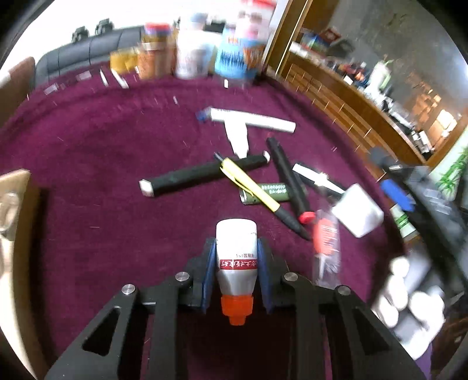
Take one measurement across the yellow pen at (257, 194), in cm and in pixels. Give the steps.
Real size ≈ 13.8 cm
Endpoints: (214, 155), (308, 240)
Size in pixels = √((308 - 214)² + (240 - 155)²) = 127 px
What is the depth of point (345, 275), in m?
0.162
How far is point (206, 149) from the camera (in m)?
0.211
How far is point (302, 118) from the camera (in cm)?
33.4
